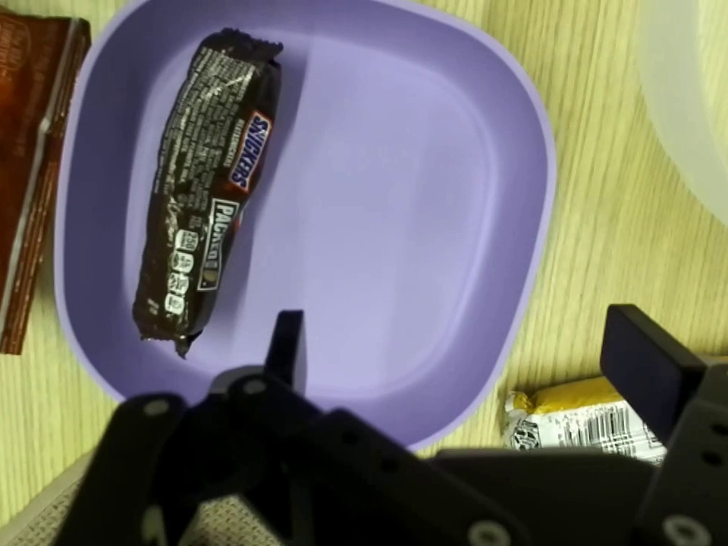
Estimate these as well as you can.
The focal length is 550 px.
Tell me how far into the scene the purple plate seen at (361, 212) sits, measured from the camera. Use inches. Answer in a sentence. From where the picture was taken, the purple plate seen at (361, 212) is about 9.4 inches away.
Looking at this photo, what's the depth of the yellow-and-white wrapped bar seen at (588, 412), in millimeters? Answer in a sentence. In this image, the depth of the yellow-and-white wrapped bar seen at (588, 412) is roughly 243 millimeters.
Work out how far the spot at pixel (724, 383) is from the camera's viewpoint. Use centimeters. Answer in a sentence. The spot at pixel (724, 383) appears at a camera distance of 11.1 centimeters.
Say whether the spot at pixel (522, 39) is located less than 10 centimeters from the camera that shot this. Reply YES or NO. NO
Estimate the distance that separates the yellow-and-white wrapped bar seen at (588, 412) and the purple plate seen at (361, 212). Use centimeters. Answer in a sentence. A string stretched from the yellow-and-white wrapped bar seen at (588, 412) to the purple plate seen at (361, 212) would measure 13.2 centimeters.
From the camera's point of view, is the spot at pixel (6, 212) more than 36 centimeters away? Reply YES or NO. NO
